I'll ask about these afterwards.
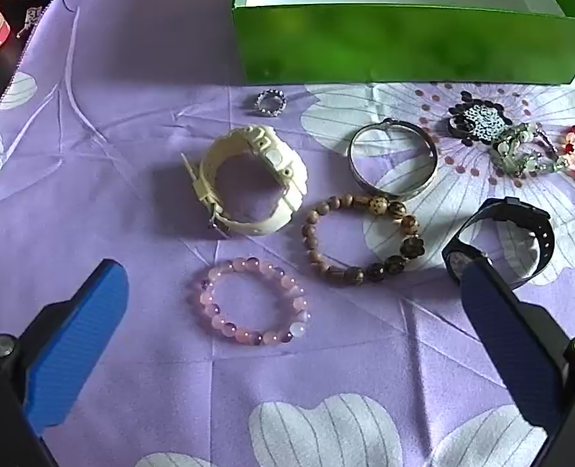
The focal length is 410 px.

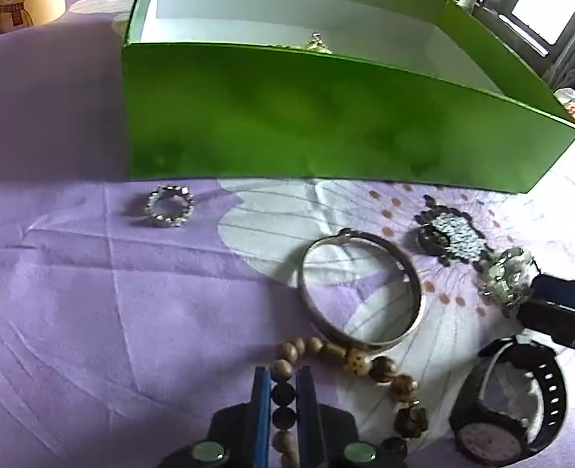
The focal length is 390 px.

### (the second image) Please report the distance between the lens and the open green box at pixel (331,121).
0.170 metres

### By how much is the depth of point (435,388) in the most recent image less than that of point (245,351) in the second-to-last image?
0.070 metres

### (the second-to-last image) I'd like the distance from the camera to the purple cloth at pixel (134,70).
0.292 metres

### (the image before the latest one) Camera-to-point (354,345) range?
0.215 metres

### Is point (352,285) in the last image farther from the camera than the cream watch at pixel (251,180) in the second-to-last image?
no

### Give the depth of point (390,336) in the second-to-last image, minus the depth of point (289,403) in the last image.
0.097 metres

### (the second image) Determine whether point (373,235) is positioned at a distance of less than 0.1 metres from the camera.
no

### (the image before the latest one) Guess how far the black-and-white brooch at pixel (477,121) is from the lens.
0.260 metres

